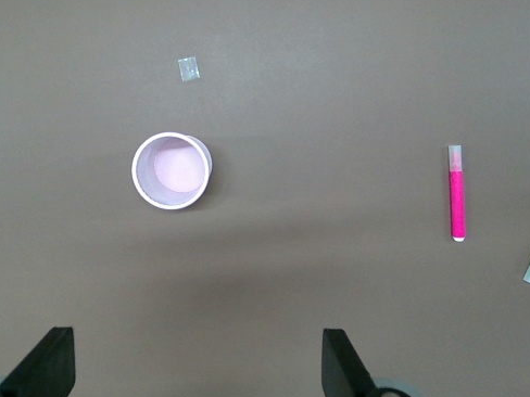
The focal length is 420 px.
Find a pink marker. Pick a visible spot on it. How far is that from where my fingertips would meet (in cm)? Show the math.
Where the fingertips would meet: at (199, 338), depth ~ 16.4 cm
Pink marker: at (457, 213), depth ~ 56.7 cm
Forward = object depth - fingertip depth = 56.7 - 16.4 = 40.3 cm
Right of the fingertips ~ 32.5 cm
Down from the fingertips ~ -1.6 cm
Total distance = sqrt(forward**2 + right**2 + down**2) = sqrt(40.3**2 + 32.5**2 + (-1.6)**2) = 51.8 cm
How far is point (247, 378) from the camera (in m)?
0.612
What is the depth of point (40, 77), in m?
0.579
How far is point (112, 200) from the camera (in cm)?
59.3
